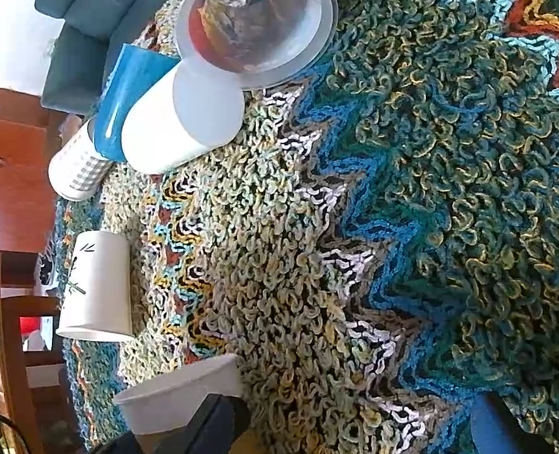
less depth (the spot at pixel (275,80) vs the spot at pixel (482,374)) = spot at pixel (482,374)
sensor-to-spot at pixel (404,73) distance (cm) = 16.8
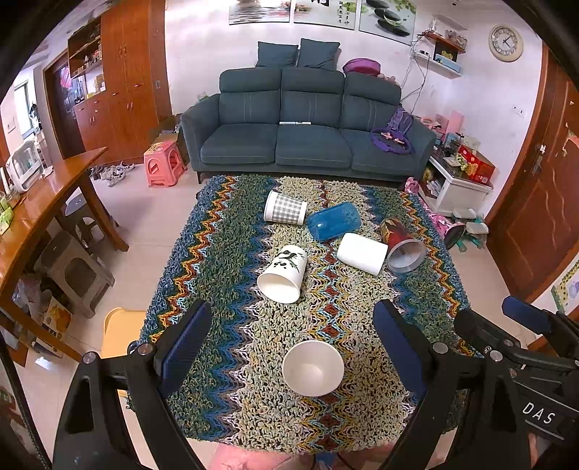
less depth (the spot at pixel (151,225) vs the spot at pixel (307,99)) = spot at pixel (151,225)
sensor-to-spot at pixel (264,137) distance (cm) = 158.5
